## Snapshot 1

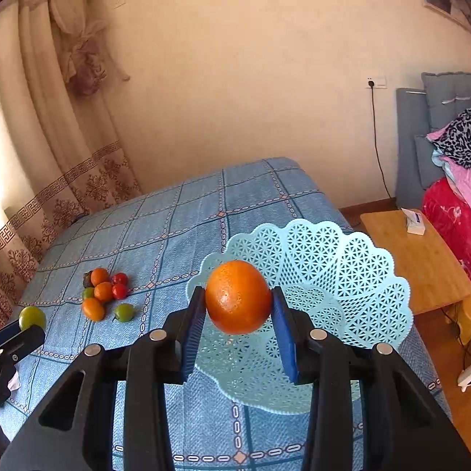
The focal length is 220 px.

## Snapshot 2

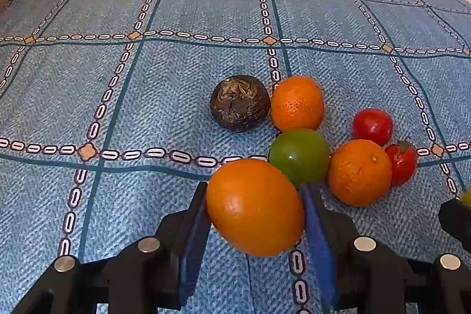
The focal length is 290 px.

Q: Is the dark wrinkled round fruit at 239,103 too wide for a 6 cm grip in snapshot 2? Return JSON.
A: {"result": false}
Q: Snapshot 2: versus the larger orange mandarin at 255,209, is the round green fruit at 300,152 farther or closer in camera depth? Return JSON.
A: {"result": "farther"}
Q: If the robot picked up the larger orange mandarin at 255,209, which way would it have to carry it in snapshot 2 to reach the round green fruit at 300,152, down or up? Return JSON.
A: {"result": "up"}
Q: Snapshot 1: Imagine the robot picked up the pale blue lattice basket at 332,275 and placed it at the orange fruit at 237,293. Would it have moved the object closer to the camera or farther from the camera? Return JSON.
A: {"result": "closer"}
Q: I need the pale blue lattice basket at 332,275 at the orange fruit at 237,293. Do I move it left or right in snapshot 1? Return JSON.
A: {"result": "left"}
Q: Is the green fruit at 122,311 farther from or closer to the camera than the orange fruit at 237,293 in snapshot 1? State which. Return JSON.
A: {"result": "farther"}
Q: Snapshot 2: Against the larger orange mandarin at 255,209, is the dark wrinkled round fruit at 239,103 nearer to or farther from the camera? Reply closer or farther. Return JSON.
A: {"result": "farther"}
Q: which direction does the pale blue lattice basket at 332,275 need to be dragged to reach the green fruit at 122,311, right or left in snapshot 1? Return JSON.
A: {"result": "left"}
